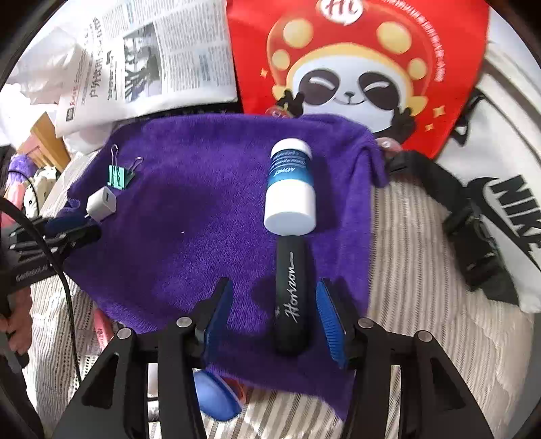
What's the distance to the surface at (404, 333) from the camera position? Answer in a sentence.
From the lens, the surface at (404, 333) is about 120 millimeters away.
What's the distance to the surface at (303, 217) from the camera position? Answer in a sentence.
From the lens, the surface at (303, 217) is about 133 millimeters away.
What's the distance to the surface at (270, 188) from the camera position? Answer in a sentence.
From the lens, the surface at (270, 188) is about 147 millimeters away.
What's the distance to the surface at (352, 266) from the camera position? Answer in a sentence.
From the lens, the surface at (352, 266) is about 119 millimeters away.
